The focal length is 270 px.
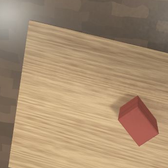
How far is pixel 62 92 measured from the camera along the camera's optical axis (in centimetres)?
43.6

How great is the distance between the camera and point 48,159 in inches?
18.65

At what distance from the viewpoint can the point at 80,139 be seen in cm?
45.2

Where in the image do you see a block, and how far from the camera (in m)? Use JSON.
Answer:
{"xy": [138, 121], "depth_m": 0.367}

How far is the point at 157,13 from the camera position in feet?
1.24

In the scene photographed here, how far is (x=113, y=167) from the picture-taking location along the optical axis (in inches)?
17.86

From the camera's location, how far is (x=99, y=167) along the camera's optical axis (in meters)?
0.46

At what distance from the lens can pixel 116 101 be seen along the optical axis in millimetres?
423

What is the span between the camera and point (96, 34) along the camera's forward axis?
40.4 cm

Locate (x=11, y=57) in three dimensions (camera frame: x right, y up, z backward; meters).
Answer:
(-0.115, 0.042, -0.441)

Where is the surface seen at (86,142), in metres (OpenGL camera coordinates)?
(0.005, -0.098, -0.451)
